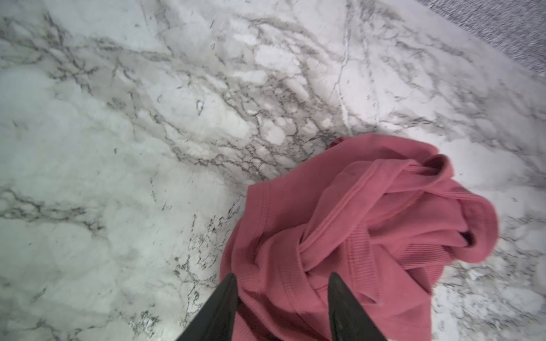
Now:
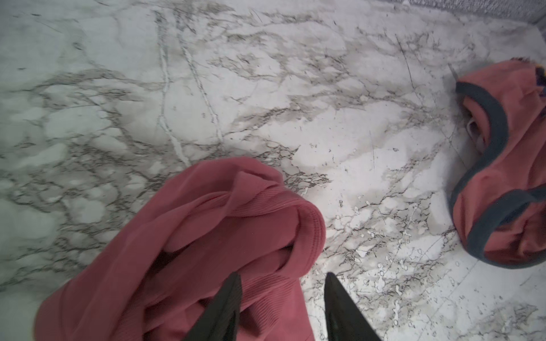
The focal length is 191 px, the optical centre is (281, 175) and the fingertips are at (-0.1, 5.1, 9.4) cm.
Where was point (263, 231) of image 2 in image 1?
[449, 210]
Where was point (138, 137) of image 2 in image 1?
[318, 92]
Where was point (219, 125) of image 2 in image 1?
[378, 111]
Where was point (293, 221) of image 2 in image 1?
[461, 215]
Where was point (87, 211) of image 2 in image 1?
[272, 133]
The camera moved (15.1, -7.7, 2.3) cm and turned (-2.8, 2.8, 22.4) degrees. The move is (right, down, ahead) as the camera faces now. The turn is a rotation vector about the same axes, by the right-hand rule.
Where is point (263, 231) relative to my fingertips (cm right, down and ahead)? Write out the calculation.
Same point in image 1: (449, 210)
Lens distortion: small
Without the rotation = (449, 210) rotated by (2.8, -2.8, -22.4) degrees = (432, 137)
Shift in x = 432 − 263 = 169 px
Pixels from centre = 432 − 281 = 151 px
Depth = (focal length × move right − pixels from centre × move ahead) / shift = (191 × 15.1 − 151 × 2.3) / 169 = (2884.1 − 347.3) / 169 = 2536.8 / 169 = 15.0 cm
Right of the camera ≈ -1.4 cm
Down from the camera ≈ 4.1 cm
Offset = (right, down, depth) − fingertips = (-1.4, 4.1, 15.0) − (-0.1, 5.1, 9.4) = (-1.3, -1.0, 5.6) cm
Would the fingertips close on that exact spot? no
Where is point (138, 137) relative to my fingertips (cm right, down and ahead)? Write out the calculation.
Same point in image 1: (318, 92)
Lens distortion: small
Without the rotation = (318, 92) rotated by (2.8, -2.8, -22.4) degrees = (273, 75)
Shift in x = 273 − 138 = 135 px
Pixels from centre = 273 − 281 = -8 px
Depth = (focal length × move right − pixels from centre × move ahead) / shift = (191 × 15.1 − (-8) × 2.3) / 135 = (2884.1 − (-18.4)) / 135 = 2902.5 / 135 = 21.5 cm
Right of the camera ≈ -16.1 cm
Down from the camera ≈ -4.0 cm
Offset = (right, down, depth) − fingertips = (-16.1, -4.0, 21.5) − (-0.1, 5.1, 9.4) = (-16.0, -9.1, 12.1) cm
Would the fingertips close on that exact spot? no
